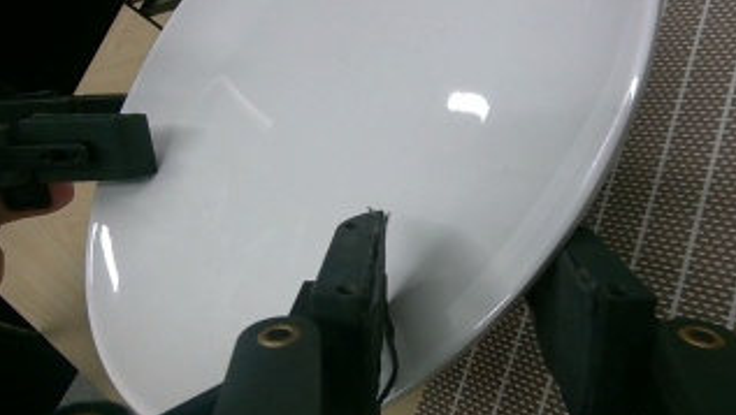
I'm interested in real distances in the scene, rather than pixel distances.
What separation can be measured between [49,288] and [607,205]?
377 millimetres

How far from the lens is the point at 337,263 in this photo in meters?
0.082

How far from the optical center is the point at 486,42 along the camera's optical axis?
11.8 cm

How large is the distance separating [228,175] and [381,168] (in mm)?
74

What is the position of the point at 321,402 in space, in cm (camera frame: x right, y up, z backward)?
(-0.5, -2.2, -5.8)

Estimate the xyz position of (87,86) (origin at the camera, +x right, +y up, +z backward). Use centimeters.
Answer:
(-26.6, 11.5, -50.7)

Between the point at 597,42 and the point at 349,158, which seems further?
the point at 349,158

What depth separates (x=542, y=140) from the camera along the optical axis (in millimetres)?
92

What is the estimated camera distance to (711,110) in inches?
5.31

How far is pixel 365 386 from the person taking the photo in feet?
0.238

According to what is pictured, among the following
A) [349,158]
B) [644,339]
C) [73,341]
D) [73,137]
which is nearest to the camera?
[644,339]

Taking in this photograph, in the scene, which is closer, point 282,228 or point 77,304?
point 282,228

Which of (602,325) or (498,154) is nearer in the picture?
(602,325)

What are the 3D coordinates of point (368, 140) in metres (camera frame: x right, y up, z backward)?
(0.000, 0.020, -0.152)

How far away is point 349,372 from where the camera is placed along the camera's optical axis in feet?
0.235

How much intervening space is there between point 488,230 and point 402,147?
0.049 m

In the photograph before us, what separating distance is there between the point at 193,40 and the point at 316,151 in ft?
0.296

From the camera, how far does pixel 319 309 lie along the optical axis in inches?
2.85

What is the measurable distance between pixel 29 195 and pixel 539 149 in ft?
0.779

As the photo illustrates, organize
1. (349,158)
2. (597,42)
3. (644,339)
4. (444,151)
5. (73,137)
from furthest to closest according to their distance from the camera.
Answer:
1. (73,137)
2. (349,158)
3. (444,151)
4. (597,42)
5. (644,339)

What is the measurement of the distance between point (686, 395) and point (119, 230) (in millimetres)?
192

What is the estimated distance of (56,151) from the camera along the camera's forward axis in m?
0.189

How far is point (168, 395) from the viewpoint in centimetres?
13.6
